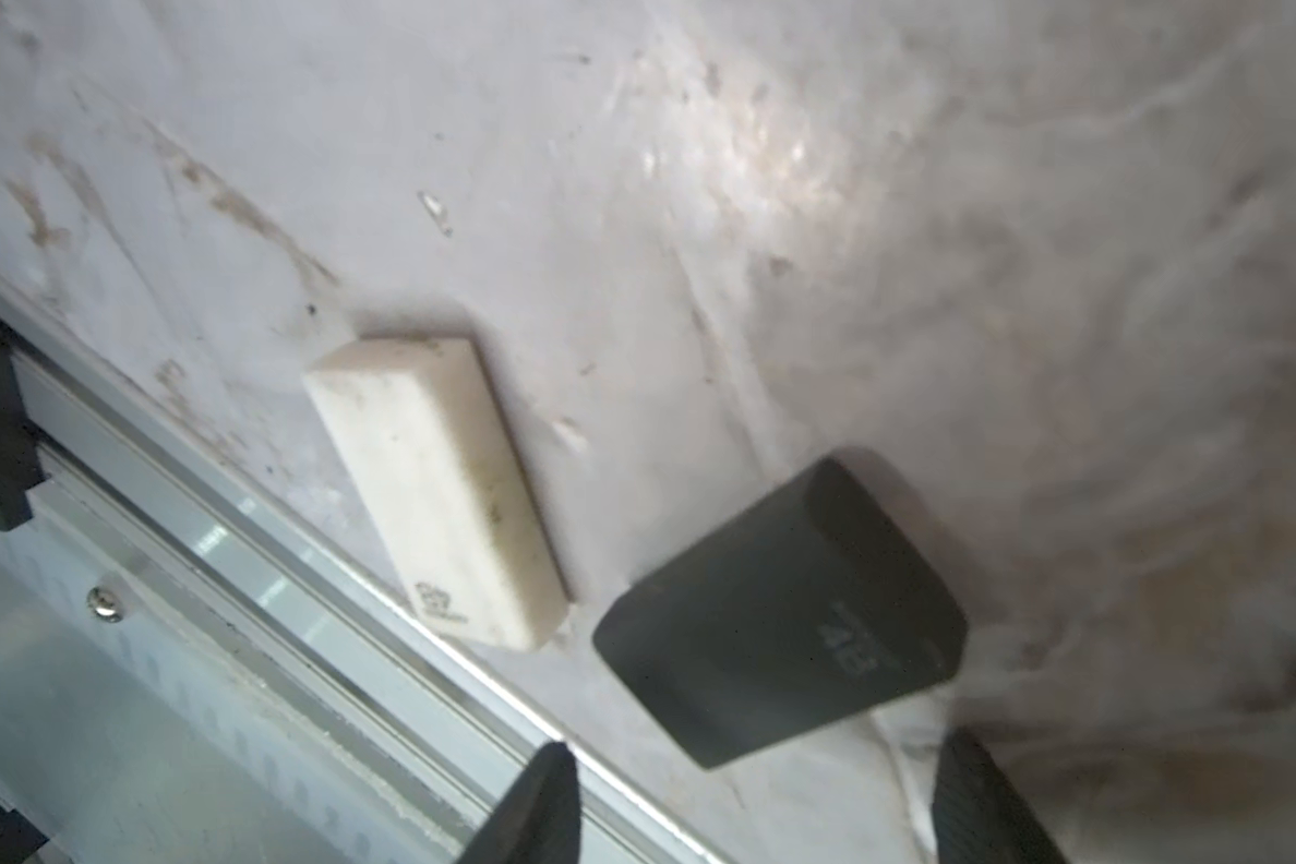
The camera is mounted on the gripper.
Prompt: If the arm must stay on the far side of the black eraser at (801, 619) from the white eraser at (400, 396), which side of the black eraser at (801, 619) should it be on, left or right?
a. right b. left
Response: a

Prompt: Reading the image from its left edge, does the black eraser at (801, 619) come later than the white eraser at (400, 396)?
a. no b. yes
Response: b

